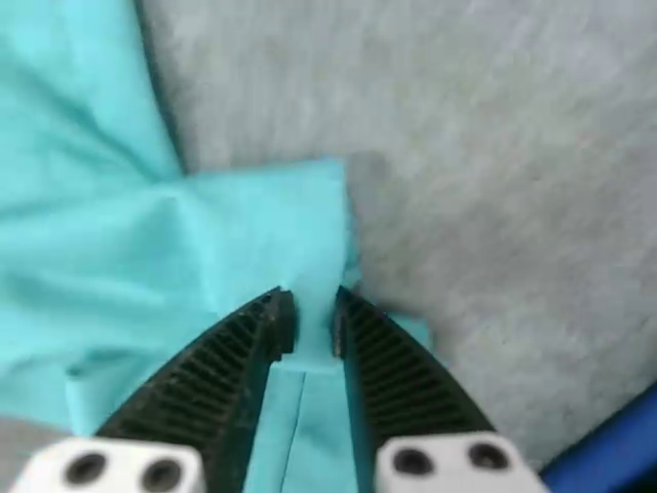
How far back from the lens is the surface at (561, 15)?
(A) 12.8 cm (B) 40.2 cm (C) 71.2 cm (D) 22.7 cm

(A)

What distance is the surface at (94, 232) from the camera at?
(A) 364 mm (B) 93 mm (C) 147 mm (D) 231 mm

(C)

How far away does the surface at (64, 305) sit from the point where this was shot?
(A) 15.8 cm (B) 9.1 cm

(A)

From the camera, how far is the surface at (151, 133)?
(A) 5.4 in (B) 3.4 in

(A)

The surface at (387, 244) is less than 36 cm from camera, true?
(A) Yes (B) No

(A)

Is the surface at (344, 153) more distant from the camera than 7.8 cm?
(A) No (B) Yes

(B)

